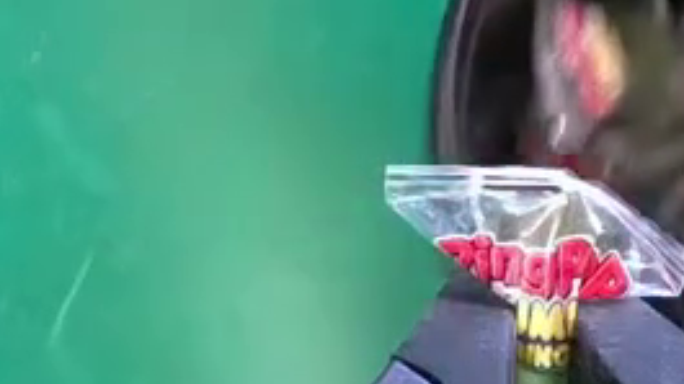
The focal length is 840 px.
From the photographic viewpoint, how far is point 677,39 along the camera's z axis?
224 millimetres

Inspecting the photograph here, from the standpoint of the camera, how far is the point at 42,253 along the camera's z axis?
0.933ft

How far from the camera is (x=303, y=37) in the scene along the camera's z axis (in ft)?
0.918

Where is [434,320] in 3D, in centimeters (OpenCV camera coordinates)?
(1.0, 1.3, 8.4)

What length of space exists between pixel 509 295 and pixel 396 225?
0.176 metres

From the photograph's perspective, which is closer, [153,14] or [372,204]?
[372,204]

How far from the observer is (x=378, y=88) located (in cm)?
27.3

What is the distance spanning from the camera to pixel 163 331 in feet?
0.900

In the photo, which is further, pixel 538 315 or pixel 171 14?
pixel 171 14

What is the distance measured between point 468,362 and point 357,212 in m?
0.195

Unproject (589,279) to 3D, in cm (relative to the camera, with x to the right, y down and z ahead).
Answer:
(2.7, 1.0, 9.1)

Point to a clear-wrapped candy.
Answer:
(533, 248)

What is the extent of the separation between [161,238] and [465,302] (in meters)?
0.202

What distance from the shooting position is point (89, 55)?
291mm

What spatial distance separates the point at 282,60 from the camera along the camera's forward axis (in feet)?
0.918

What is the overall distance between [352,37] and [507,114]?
0.315ft

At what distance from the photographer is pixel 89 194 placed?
28.4 centimetres
